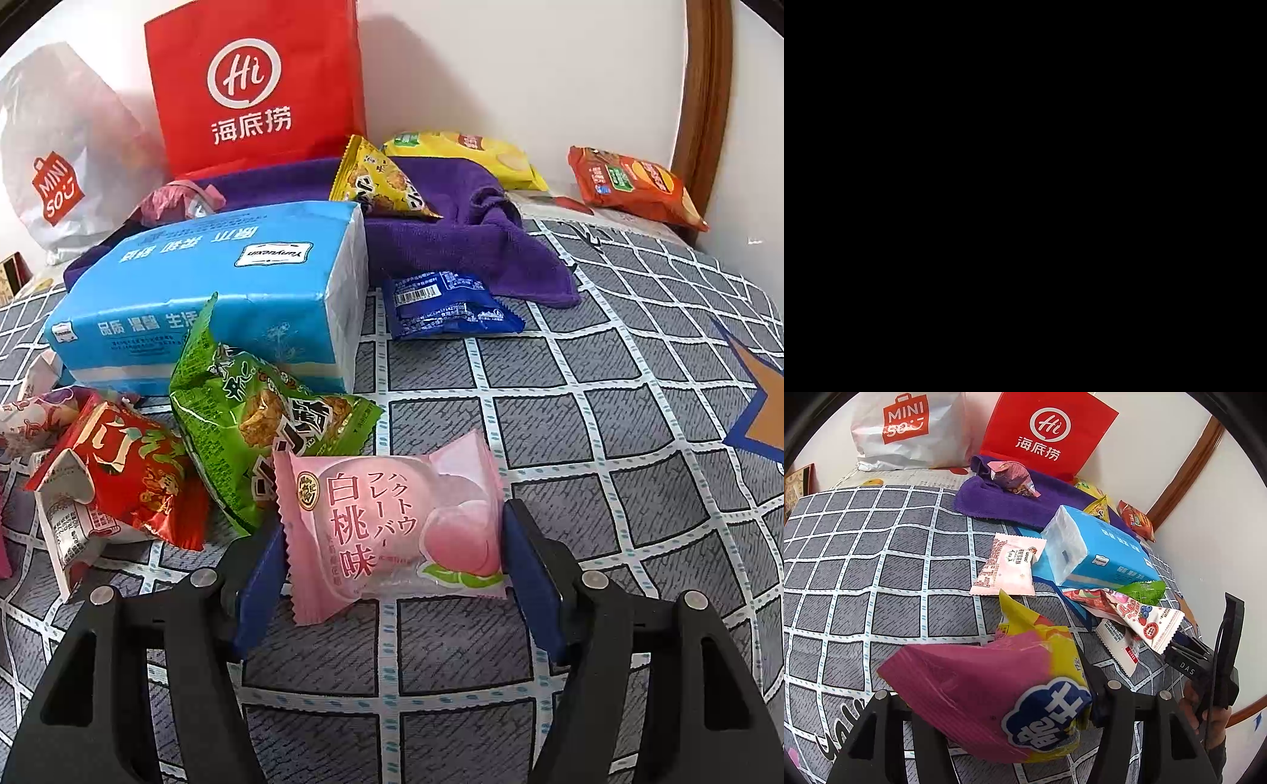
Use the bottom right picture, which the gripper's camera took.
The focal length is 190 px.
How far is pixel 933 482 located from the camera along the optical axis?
0.228m

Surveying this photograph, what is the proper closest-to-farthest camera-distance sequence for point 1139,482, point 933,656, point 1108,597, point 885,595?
point 933,656 → point 885,595 → point 1108,597 → point 1139,482

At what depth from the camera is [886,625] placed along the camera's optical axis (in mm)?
102

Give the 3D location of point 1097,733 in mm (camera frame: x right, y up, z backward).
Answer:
(62, -108, -114)

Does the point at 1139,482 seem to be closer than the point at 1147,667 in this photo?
No

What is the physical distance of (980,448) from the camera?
0.913 ft

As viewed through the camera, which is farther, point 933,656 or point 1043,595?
point 1043,595

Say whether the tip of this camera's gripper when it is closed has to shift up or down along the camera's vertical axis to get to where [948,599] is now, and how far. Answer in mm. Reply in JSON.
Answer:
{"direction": "up", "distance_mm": 36}

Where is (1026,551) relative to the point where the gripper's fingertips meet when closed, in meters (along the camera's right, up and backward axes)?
(0.004, 0.079, -0.030)

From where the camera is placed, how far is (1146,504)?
0.555 metres

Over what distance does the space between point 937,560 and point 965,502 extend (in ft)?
0.282

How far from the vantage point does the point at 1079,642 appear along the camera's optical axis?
16.1 centimetres

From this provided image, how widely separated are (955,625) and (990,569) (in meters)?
0.056

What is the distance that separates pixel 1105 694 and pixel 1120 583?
16.6 cm

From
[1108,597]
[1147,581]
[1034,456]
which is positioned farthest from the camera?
[1034,456]

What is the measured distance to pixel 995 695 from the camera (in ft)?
0.189

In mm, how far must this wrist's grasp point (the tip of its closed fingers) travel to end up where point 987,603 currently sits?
47

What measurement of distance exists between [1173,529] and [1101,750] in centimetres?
82.5

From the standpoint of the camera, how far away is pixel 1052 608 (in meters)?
0.171

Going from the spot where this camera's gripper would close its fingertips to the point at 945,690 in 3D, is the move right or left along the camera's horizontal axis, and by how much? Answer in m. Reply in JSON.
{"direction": "left", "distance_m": 0.026}

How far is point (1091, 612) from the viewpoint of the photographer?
175 millimetres

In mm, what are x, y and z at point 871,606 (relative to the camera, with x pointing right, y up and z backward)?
(-109, -4, -101)

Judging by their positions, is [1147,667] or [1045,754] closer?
[1045,754]

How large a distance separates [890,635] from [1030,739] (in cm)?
10.6

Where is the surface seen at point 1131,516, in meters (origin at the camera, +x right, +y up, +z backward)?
(0.365, 0.285, -0.497)

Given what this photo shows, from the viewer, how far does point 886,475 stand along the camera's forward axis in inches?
7.88

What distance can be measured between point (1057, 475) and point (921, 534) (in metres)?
0.339
